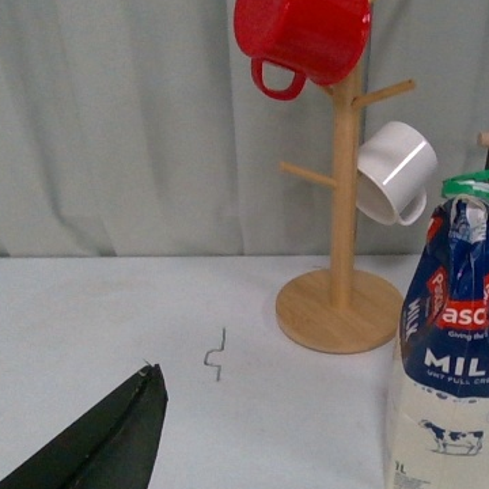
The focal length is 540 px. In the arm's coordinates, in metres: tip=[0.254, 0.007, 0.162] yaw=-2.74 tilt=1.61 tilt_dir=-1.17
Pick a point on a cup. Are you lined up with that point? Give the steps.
Cup: pixel (398, 160)
Where the gripper would land, going straight down: below the image
Offset right in the image ~ 0.058 m
Offset up in the image ~ 0.375 m
Image right, in the arm's axes = (cos(yaw), sin(yaw)) = (cos(-2.74), sin(-2.74)) = (-0.920, -0.391)
Image up, in the arm's axes = (-sin(yaw), cos(yaw)) = (0.391, -0.920)
Move = offset right * image right + offset up * image up = 0.058 * (-0.920, -0.391) + 0.375 * (0.391, -0.920) = (0.093, -0.368) m
Goal = tip + move = (0.254, 0.007) + (0.093, -0.368) = (0.347, -0.361) m
Distance to move = sqrt(0.093**2 + (-0.368)**2) = 0.380 m
Lined up (within 0.02 m)? 0.380 >= 0.02, so no
